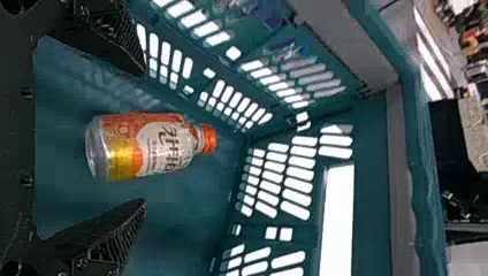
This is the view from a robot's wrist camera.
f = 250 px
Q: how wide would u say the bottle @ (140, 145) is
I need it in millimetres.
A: Approximately 60 mm
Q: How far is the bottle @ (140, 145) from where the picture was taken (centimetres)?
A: Approximately 23.1 cm
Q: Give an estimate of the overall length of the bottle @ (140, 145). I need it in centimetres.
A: Approximately 13.9 cm
